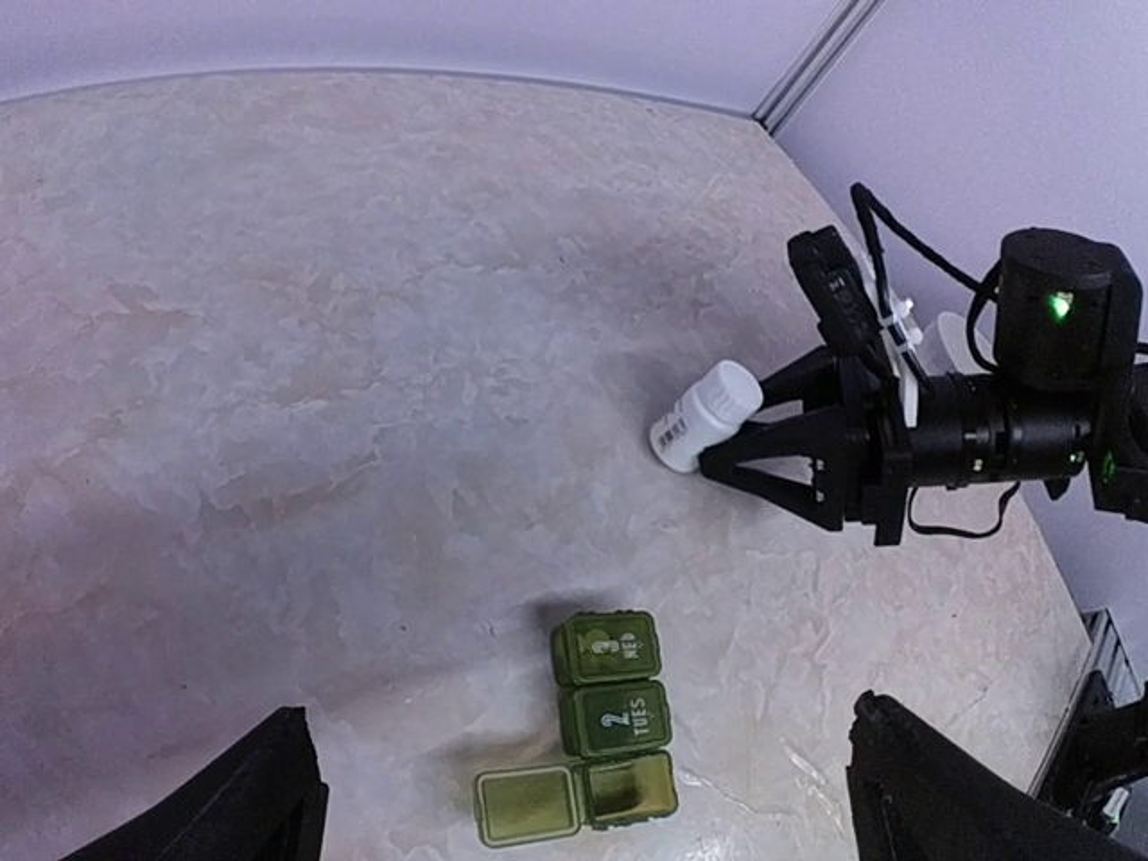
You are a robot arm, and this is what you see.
- Which is nearer in depth, the small white bottle at pixel (723, 399) or the lid at pixel (524, 806)? Format: JSON
- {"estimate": "lid"}
- How long is the small white bottle at pixel (723, 399) in reality (centimeters)? Format: JSON
- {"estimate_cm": 6.6}
- Would the small white bottle at pixel (723, 399) make it through a 7.3 centimetres-wide passage? Format: JSON
- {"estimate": true}
